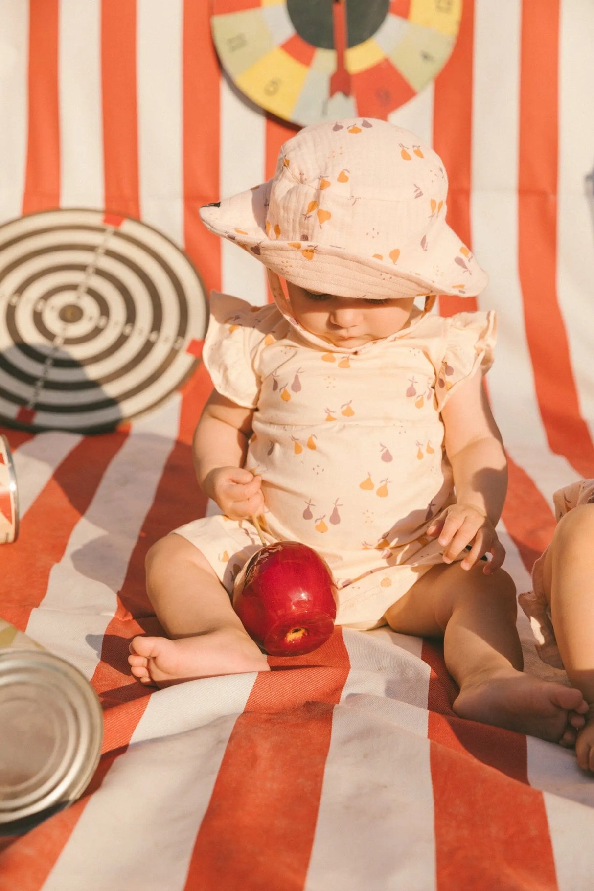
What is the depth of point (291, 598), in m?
0.999
